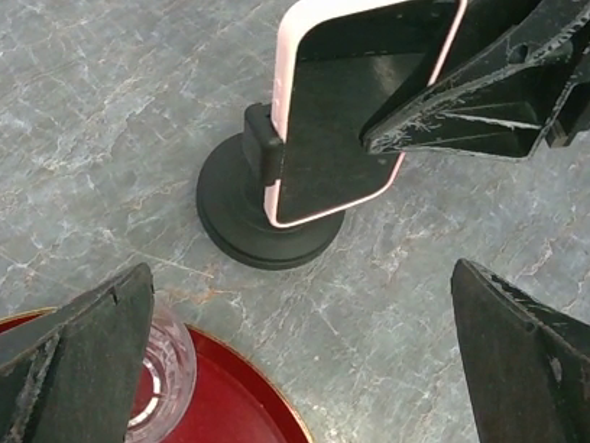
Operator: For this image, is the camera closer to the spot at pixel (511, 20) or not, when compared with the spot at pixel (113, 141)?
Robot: Yes.
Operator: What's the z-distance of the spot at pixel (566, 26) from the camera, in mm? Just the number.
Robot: 208
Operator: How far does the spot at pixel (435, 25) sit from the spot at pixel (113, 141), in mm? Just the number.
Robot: 282
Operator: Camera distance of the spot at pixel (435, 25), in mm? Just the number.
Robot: 220
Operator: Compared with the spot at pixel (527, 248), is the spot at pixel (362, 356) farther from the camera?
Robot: No.
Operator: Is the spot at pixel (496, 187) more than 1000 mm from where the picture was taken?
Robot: No.
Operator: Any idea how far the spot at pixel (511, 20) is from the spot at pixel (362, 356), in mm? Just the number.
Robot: 249
